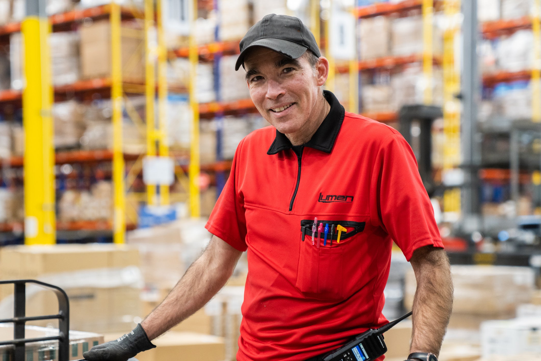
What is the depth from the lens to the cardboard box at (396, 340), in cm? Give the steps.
Opposite edges: (402, 320), (402, 360)
Physical size parallel to the image plane ~ 21.5 cm
Size in pixels = 360 - 320 = 40 px
Focal length ~ 660 px
Distance from the camera = focal length * physical size / size in pixels = 660 * 21.5 / 40 = 354.8 cm
